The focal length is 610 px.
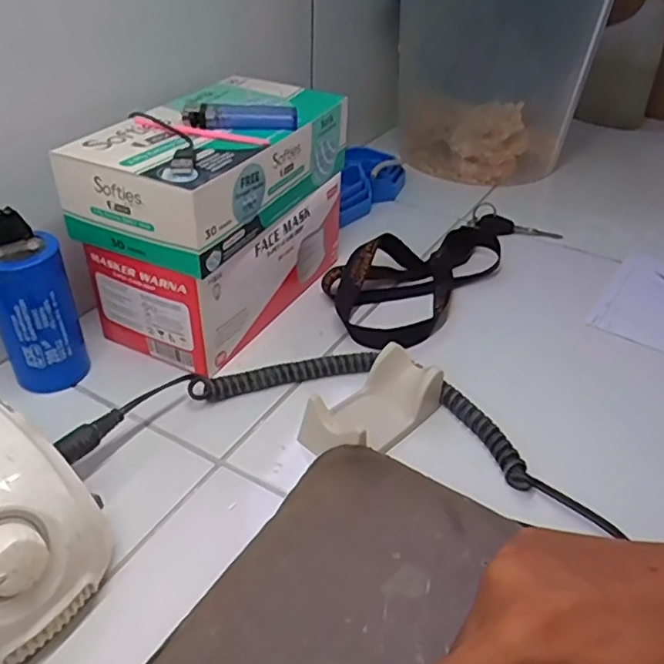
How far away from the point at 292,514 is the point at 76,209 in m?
0.237

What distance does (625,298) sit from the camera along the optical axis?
534 mm

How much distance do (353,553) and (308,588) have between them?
0.031 metres

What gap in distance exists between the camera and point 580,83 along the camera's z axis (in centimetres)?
75.1

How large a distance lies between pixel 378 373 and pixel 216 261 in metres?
0.133

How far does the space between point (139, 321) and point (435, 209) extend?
440 millimetres

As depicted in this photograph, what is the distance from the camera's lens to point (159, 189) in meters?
0.359

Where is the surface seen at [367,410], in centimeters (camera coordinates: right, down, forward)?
(2.4, 5.3, 41.3)

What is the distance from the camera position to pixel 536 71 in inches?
29.38

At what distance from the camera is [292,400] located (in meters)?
0.428

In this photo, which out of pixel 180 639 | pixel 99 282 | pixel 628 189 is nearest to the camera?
pixel 180 639

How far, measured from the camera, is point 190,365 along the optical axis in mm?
441

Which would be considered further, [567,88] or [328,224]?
[567,88]

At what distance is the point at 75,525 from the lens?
11.44 inches

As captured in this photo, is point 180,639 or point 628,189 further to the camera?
point 628,189

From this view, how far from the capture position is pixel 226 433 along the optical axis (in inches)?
15.75

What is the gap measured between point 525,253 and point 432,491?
0.319 meters

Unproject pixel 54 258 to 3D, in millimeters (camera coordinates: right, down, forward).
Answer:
(-177, -47, 391)

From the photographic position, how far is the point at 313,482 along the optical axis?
35.5 cm

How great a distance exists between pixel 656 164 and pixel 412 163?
17.52 inches

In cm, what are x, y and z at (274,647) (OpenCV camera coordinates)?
(-2.7, 14.8, 28.8)

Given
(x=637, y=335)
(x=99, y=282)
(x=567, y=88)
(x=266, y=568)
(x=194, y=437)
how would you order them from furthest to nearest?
1. (x=567, y=88)
2. (x=637, y=335)
3. (x=99, y=282)
4. (x=194, y=437)
5. (x=266, y=568)

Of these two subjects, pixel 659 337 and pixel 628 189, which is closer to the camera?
pixel 659 337
